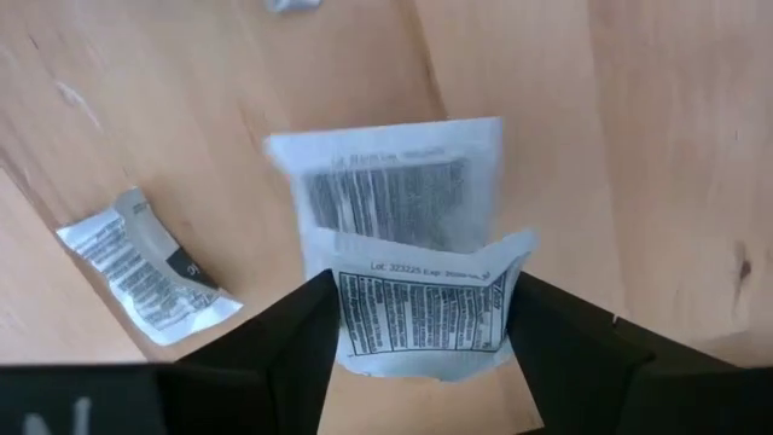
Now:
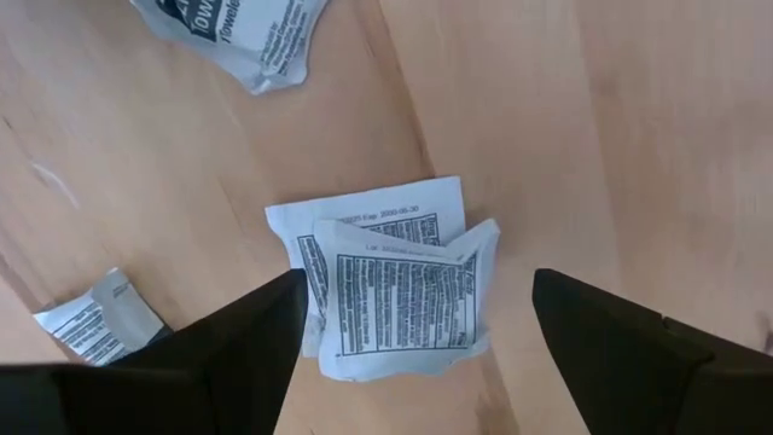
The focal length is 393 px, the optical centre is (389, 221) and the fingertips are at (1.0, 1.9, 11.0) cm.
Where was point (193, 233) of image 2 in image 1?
[210, 157]
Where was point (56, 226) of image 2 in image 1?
[76, 145]
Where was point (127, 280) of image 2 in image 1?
[145, 200]
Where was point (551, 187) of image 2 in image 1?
[551, 120]
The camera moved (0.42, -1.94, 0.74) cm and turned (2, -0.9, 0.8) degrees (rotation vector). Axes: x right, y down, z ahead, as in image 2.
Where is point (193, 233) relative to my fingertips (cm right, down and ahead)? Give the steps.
Same point in image 1: (210, 157)
Lens distortion: small
Without the rotation = (210, 157) rotated by (-2, 0.9, -0.8) degrees = (217, 174)
Disparity in y = 174 − 233 = -59 px
Pixels from centre = 174 − 221 = -47 px
Depth = (focal length × move down − pixels from centre × move ahead) ÷ disparity = (393 × (-1.94) − (-47) × 0.74) ÷ (-59) = (-762.42 − (-34.78)) ÷ (-59) = -727.64 ÷ (-59) = 12.3 cm
Right of the camera = (x − centre x) × depth ÷ focal length = (193 − 389) × 12.3 ÷ 393 = -6.1 cm
Down from the camera = (y − centre y) × depth ÷ focal length = (233 − 221) × 12.3 ÷ 393 = 0.4 cm
Offset = (right, down, depth) − fingertips = (-6.1, 0.4, 12.3) − (1.0, 1.9, 11.0) = (-7.1, -1.5, 1.3) cm
Between the fingers? no
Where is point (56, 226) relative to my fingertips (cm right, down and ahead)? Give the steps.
Same point in image 1: (76, 145)
Lens distortion: small
Without the rotation = (76, 145) rotated by (-2, 0.9, -0.8) degrees = (87, 164)
Disparity in y = 164 − 226 = -62 px
Pixels from centre = 164 − 221 = -57 px
Depth = (focal length × move down − pixels from centre × move ahead) ÷ disparity = (393 × (-1.94) − (-57) × 0.74) ÷ (-62) = (-762.42 − (-42.18)) ÷ (-62) = -720.24 ÷ (-62) = 11.6 cm
Right of the camera ≈ -10.0 cm
Down from the camera ≈ 0.2 cm
Offset = (right, down, depth) − fingertips = (-10.0, 0.2, 11.6) − (1.0, 1.9, 11.0) = (-11.0, -1.7, 0.6) cm
Between the fingers? no
